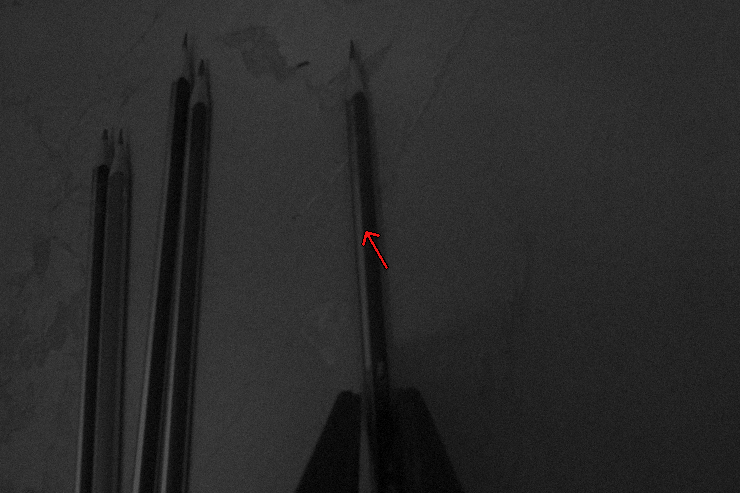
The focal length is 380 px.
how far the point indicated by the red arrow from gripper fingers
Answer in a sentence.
The point indicated by the red arrow lies roughly 1.8 inches from the fingertips.

